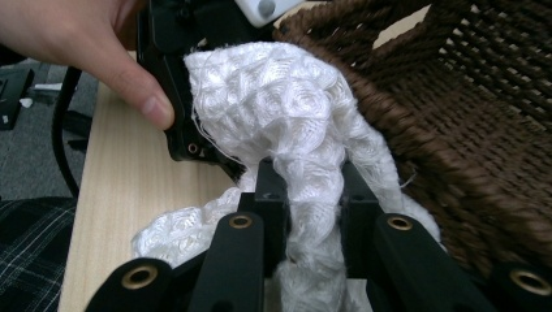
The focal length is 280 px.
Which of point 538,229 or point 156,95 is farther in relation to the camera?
point 156,95

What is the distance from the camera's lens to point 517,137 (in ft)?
0.858

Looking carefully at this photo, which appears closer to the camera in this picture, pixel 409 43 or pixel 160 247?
pixel 160 247

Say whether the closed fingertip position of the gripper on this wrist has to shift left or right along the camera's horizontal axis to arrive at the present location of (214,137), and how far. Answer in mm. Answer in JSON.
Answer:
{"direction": "left", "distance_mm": 32}

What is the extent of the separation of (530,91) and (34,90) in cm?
133.8

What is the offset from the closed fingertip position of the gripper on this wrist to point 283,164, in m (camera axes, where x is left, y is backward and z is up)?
(0.007, 0.027, 0.004)

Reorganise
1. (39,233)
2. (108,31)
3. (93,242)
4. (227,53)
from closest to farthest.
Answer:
(227,53)
(108,31)
(93,242)
(39,233)

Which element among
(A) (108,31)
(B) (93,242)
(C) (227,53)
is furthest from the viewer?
(B) (93,242)

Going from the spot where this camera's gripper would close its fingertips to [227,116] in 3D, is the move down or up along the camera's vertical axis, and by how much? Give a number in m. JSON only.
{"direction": "up", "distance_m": 0.020}

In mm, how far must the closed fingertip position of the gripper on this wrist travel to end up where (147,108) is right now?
87

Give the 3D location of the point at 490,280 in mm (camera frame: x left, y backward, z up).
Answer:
(-42, -55, -25)

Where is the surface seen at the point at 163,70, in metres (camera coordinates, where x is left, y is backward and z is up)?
(0.057, -0.143, 0.043)

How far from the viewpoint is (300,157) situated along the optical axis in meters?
0.082

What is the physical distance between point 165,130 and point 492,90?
0.315 m

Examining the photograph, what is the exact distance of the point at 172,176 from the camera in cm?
20.4

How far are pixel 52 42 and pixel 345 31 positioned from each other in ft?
0.515

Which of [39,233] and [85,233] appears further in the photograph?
[39,233]

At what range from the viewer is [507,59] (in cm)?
26.6

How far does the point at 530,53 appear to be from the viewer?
252 mm

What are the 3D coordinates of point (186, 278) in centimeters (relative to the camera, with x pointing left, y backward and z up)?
(2.0, -6.3, -2.8)

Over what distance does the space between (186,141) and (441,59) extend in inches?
11.80

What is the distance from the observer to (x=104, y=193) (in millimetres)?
190

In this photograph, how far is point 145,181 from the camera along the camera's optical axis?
0.199 m

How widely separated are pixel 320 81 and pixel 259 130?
0.024 meters

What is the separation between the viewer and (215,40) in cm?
15.2

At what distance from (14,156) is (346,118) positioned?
3.891ft

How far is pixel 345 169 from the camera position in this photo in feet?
0.294
